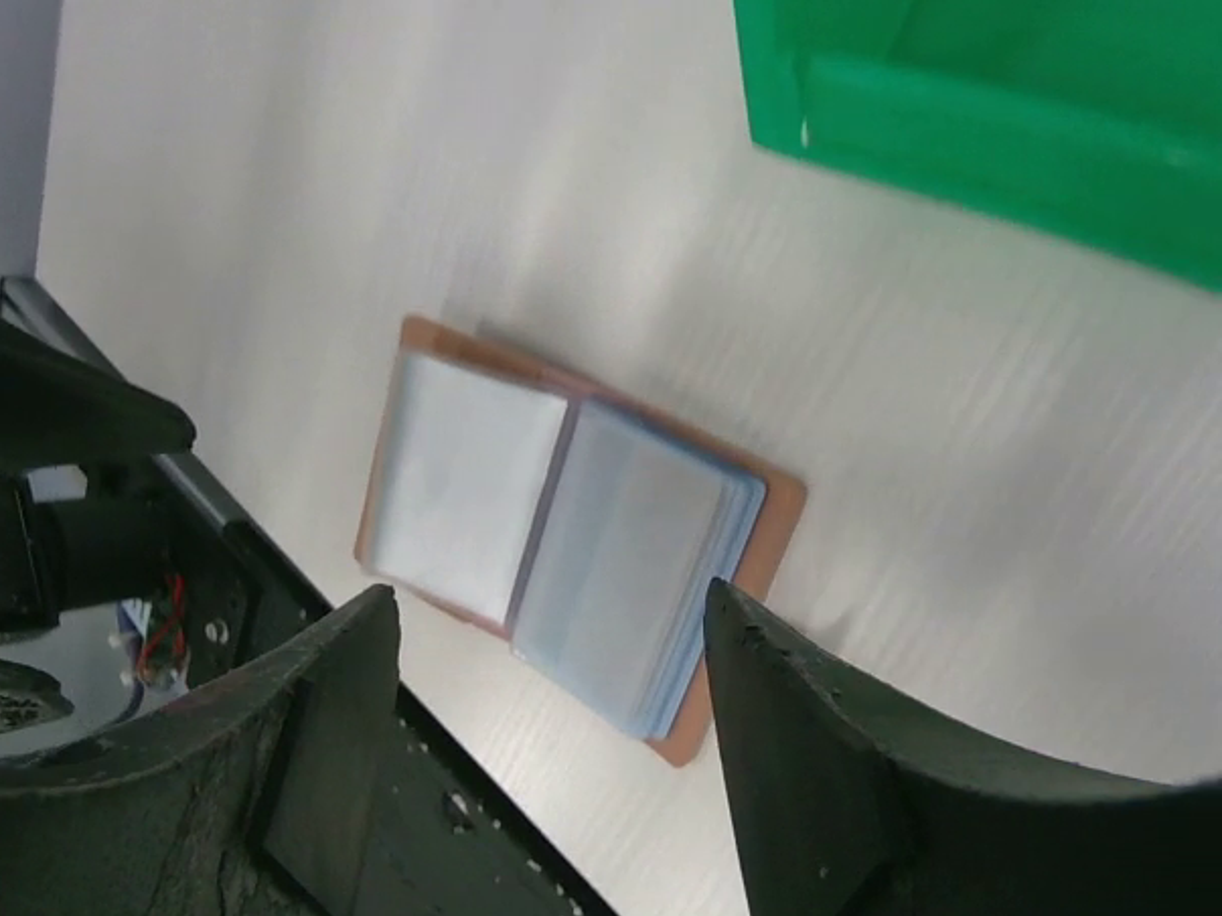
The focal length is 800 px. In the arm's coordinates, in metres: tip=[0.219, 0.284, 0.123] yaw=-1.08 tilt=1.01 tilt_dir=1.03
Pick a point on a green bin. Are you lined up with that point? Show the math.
Green bin: pixel (1066, 116)
Where the gripper would land if lowered straight down: (785, 548)
Offset right in the picture ≈ 0.074 m
Offset up in the picture ≈ 0.091 m
Picture right, in the arm's axes = (cos(yaw), sin(yaw)) = (cos(-1.08), sin(-1.08)) = (0.471, -0.882)
Picture up, in the arm's axes = (-sin(yaw), cos(yaw)) = (0.882, 0.471)
Move = offset right * picture right + offset up * picture up = 0.074 * (0.471, -0.882) + 0.091 * (0.882, 0.471) = (0.115, -0.022) m
New position = tip + move = (0.219, 0.284) + (0.115, -0.022) = (0.334, 0.262) m
Length of the move = sqrt(0.115^2 + (-0.022)^2) = 0.117 m
Lined up (within 0.02 m)? 0.117 >= 0.02, so no
